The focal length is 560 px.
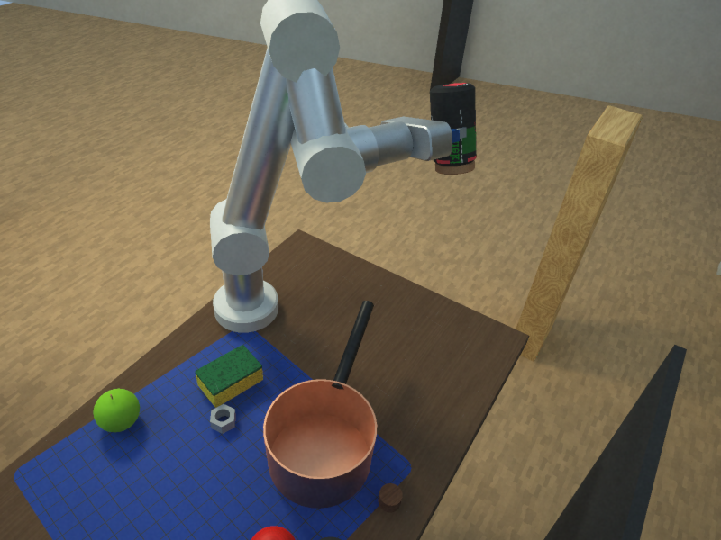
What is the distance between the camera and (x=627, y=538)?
719mm

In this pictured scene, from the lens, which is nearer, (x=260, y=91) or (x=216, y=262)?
(x=260, y=91)

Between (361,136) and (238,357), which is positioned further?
(238,357)

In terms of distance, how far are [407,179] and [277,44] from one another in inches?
87.19

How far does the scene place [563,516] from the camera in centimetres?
134.9

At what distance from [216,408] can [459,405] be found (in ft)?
1.379

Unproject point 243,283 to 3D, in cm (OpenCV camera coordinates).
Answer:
(-21.6, 2.4, 103.4)

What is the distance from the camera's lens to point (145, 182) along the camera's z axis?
108.67 inches

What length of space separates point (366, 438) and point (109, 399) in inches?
16.32

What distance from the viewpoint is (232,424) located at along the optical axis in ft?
3.041

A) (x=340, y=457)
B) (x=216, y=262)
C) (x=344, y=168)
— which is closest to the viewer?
(x=344, y=168)

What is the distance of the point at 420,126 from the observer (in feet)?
2.855

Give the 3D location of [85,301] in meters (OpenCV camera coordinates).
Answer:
(-1.055, 0.123, 2.145)

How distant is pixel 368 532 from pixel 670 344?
1.798 metres

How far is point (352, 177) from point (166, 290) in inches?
62.83

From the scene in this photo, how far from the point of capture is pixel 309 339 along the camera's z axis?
1088mm

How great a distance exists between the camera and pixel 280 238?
2.499m

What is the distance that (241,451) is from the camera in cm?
90.4

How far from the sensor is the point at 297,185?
2818 millimetres

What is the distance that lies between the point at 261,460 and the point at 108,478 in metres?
0.231

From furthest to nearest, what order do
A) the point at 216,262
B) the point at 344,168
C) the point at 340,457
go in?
the point at 216,262 → the point at 340,457 → the point at 344,168

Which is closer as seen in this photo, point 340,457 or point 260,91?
point 260,91

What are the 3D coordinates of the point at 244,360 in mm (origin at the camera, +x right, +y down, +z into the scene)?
(-205, 160, 989)
